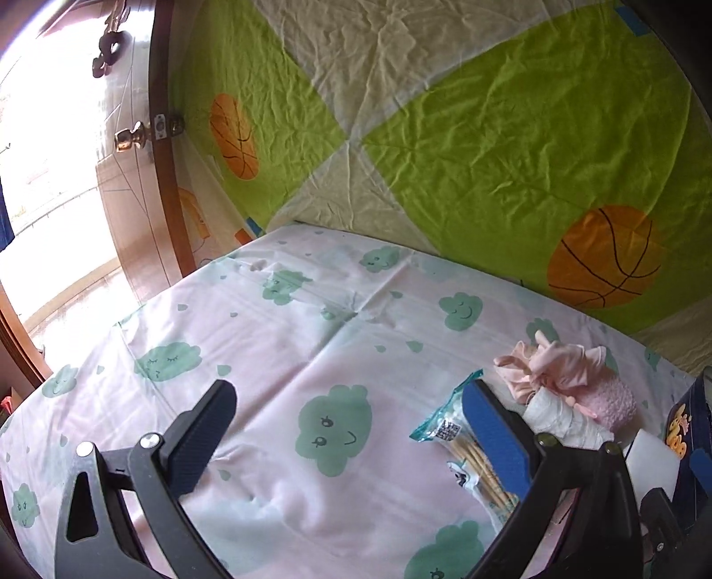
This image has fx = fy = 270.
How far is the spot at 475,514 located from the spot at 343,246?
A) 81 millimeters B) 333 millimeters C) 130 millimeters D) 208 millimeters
B
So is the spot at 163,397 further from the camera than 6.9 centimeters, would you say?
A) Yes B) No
A
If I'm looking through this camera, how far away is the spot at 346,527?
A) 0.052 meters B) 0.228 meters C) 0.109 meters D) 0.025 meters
C
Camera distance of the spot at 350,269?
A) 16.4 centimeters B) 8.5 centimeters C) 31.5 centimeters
C
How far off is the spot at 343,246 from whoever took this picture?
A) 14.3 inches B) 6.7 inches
A
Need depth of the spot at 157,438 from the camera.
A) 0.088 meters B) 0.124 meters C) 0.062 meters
C
